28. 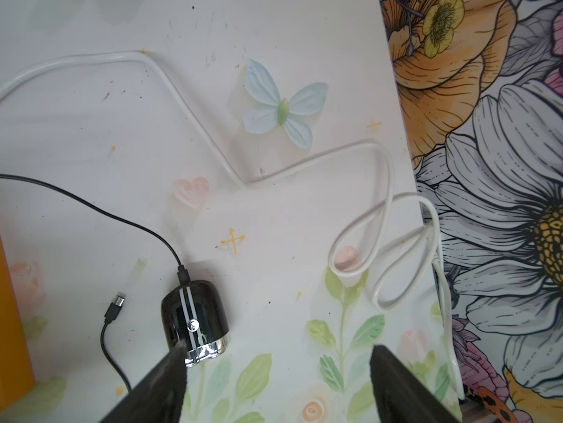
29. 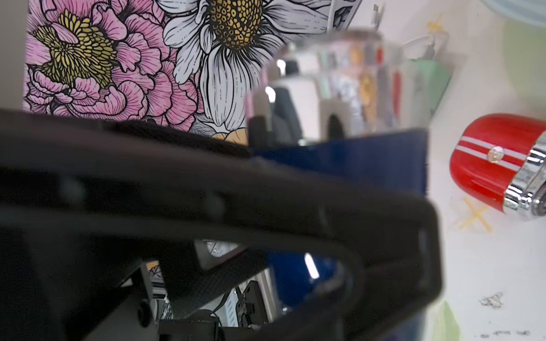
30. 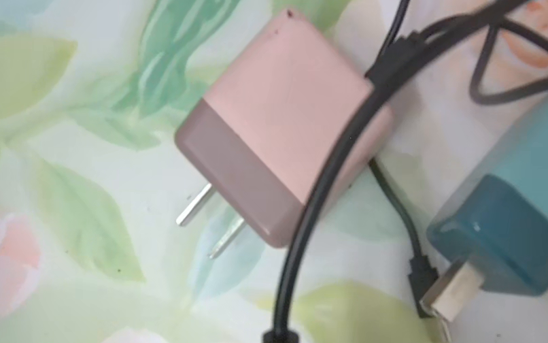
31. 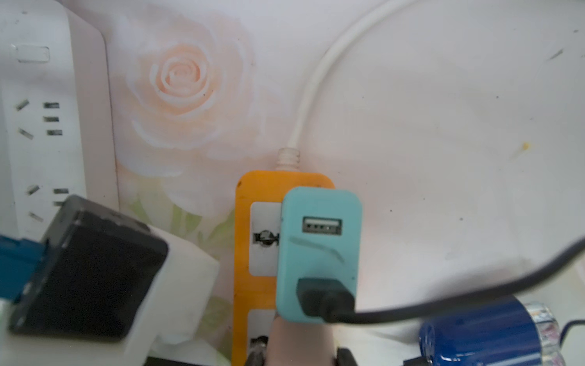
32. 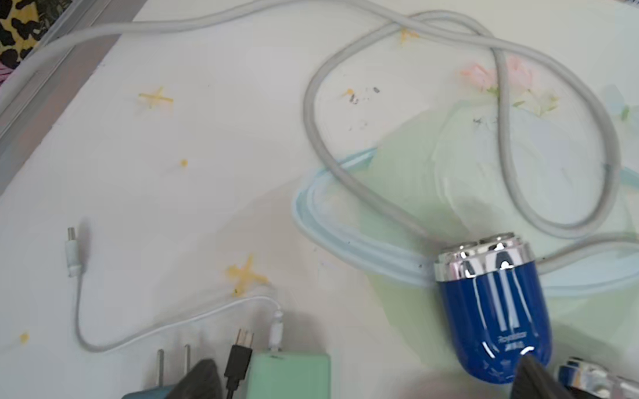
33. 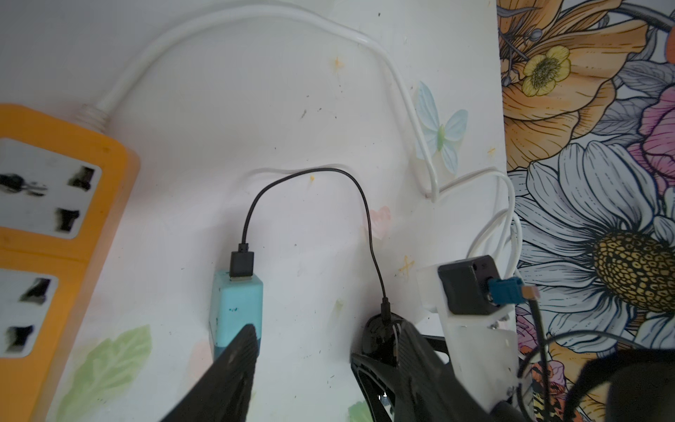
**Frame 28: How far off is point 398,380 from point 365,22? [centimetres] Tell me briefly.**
Around 39.3 centimetres, point to point.

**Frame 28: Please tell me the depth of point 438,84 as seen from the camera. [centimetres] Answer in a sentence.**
It's roughly 32.5 centimetres from the lens.

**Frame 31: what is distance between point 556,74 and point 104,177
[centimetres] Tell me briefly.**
About 27.5 centimetres apart.

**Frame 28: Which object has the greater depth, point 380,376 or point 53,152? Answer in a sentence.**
Point 53,152 is more distant.

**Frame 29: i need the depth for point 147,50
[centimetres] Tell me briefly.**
Around 48.7 centimetres.

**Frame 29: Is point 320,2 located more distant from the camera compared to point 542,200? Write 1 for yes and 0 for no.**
1

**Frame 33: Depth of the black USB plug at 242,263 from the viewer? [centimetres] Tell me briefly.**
Looks like 15.5 centimetres.

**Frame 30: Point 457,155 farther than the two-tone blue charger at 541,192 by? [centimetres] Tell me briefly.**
4.4 centimetres behind.

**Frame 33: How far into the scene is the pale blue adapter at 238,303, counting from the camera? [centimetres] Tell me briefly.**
14.2 centimetres.

